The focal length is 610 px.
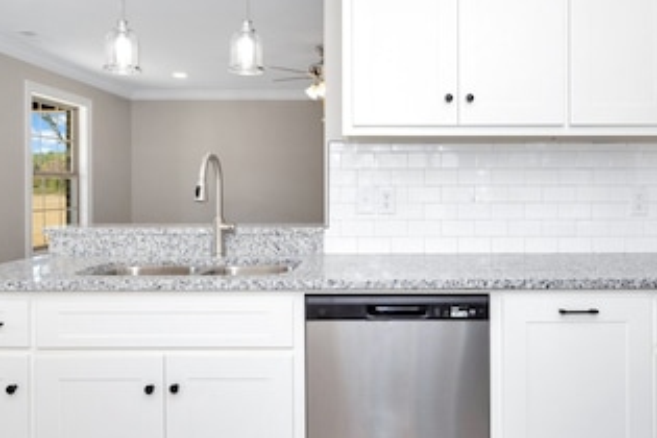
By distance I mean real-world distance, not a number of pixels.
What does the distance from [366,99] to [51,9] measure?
2909 mm

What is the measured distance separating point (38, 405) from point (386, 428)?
1.09 meters

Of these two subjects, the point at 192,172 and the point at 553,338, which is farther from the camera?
the point at 192,172

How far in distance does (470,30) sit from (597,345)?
117 cm

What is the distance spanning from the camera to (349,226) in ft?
8.53

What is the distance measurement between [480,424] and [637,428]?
1.60ft

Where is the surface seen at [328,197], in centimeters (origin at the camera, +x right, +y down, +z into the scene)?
(1, -10, 262)

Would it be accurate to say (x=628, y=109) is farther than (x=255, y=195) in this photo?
No

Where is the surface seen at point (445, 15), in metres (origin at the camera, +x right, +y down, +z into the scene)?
(0.43, -0.74, 2.18)

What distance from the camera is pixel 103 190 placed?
6934 millimetres

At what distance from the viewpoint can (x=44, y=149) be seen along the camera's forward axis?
616 cm

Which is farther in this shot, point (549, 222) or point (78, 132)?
point (78, 132)

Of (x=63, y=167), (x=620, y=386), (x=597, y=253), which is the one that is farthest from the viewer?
(x=63, y=167)

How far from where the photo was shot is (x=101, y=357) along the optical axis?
201 centimetres

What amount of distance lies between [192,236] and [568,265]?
1.51m

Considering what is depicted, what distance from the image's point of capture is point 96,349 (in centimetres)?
202

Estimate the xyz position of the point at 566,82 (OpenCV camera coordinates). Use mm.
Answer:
(868, -498, 2149)

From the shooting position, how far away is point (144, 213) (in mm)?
7741

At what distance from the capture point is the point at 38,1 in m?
3.96

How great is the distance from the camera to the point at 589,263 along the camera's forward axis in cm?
216

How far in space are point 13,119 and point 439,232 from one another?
408cm

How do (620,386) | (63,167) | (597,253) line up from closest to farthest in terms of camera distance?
(620,386) → (597,253) → (63,167)

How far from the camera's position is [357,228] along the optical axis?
259cm
